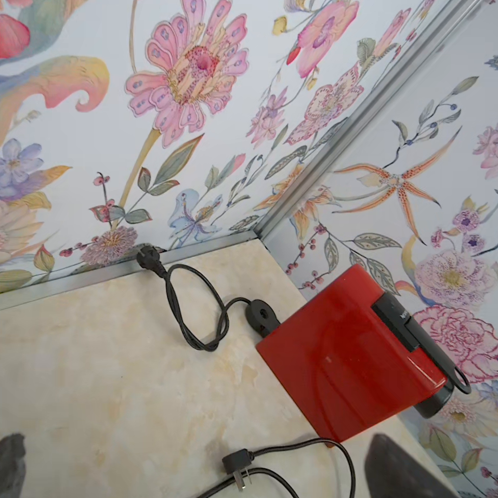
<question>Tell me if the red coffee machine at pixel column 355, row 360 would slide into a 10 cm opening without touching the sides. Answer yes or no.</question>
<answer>No</answer>
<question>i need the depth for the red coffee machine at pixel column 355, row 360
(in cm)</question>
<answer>Approx. 49.5 cm</answer>
